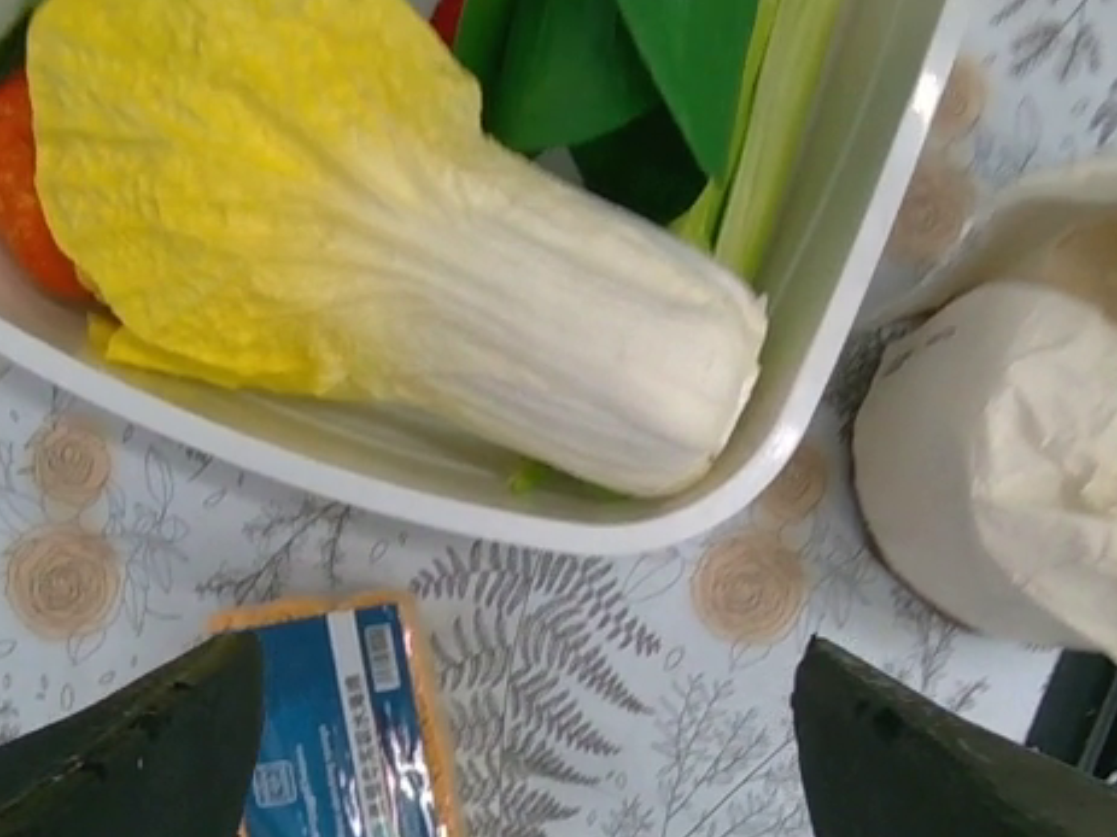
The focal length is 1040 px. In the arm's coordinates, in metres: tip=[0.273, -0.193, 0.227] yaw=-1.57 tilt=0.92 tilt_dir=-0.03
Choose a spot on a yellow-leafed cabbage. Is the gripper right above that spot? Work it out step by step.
Yellow-leafed cabbage: at (329, 252)
Spot straight below the gripper: (507, 610)
Gap right in the image ≈ -0.048 m
Gap up in the image ≈ 0.096 m
Image right, in the arm's axes = (cos(yaw), sin(yaw)) = (cos(-1.57), sin(-1.57)) = (0.001, -1.000)
Image up, in the arm's axes = (-sin(yaw), cos(yaw)) = (1.000, 0.001)
Move = gap right × image right + gap up × image up = -0.048 × (0.001, -1.000) + 0.096 × (1.000, 0.001) = (0.096, 0.048) m
Target = tip + move = (0.273, -0.193) + (0.096, 0.048) = (0.369, -0.145) m
Length of the move = √(0.096² + 0.048²) = 0.107 m
Lined up (within 0.02 m)? 0.107 ≥ 0.02, so no
